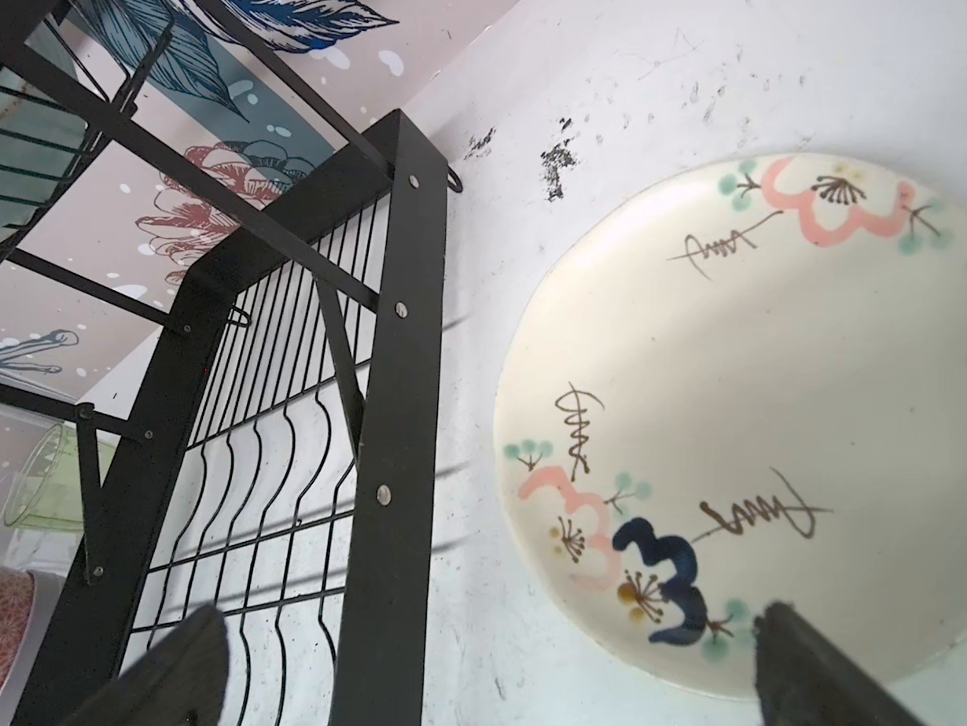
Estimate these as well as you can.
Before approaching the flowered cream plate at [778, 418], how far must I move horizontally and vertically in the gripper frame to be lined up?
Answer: right by 107 mm and down by 28 mm
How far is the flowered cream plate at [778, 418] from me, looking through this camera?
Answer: 194 mm
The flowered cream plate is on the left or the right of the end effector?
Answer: right
